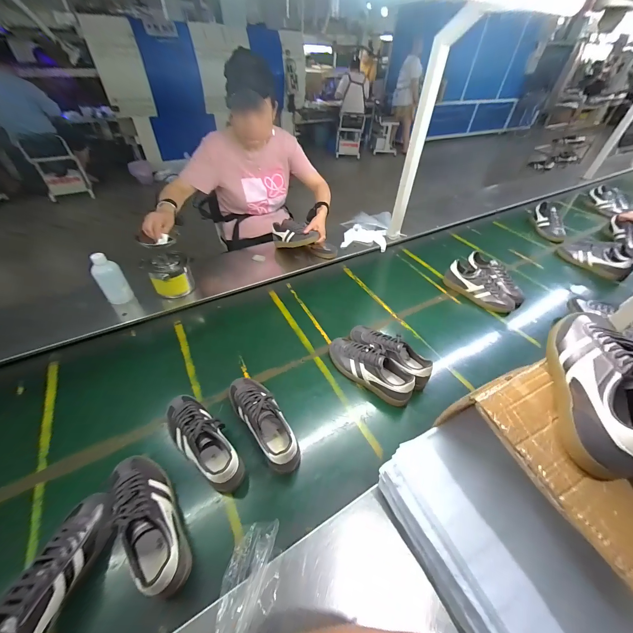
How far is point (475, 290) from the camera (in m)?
1.006
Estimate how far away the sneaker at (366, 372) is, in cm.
77.7
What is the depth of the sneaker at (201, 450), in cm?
61.4
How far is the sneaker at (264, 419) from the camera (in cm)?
66.2
